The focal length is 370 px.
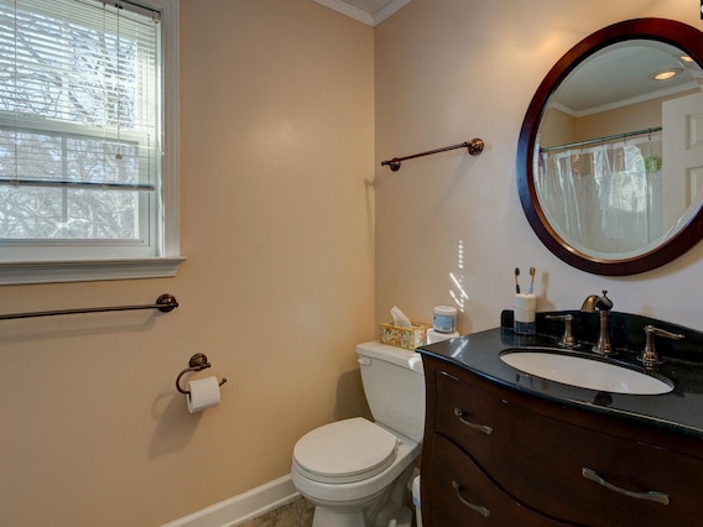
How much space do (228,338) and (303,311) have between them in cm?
40

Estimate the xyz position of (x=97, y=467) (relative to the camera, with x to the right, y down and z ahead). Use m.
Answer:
(-0.94, 0.75, 1.35)

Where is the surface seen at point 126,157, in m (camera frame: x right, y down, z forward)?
(-0.87, -0.41, 1.41)

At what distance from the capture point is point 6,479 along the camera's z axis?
1.20 m

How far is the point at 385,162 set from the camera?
201 centimetres

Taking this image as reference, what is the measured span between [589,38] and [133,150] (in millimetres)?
1678

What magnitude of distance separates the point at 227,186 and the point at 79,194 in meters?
0.54

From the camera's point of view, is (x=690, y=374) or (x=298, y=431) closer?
(x=690, y=374)

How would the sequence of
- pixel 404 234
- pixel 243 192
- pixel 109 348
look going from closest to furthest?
1. pixel 109 348
2. pixel 243 192
3. pixel 404 234

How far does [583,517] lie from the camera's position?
80 cm

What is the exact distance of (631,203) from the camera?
1203 mm

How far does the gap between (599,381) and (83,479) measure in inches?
69.6

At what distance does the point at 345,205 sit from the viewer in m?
2.01

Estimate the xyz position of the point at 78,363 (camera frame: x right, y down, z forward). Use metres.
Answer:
(-0.98, 0.36, 1.31)

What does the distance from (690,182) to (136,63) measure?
1903 mm

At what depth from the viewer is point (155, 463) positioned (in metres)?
1.46

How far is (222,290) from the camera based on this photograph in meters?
1.62

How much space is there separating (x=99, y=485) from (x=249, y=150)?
145cm

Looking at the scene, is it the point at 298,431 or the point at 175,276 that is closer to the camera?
the point at 175,276

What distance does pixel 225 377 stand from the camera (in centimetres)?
163

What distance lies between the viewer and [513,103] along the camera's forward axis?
149 cm

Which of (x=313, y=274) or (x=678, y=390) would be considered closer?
(x=678, y=390)

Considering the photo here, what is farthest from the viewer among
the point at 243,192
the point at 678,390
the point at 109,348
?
the point at 243,192
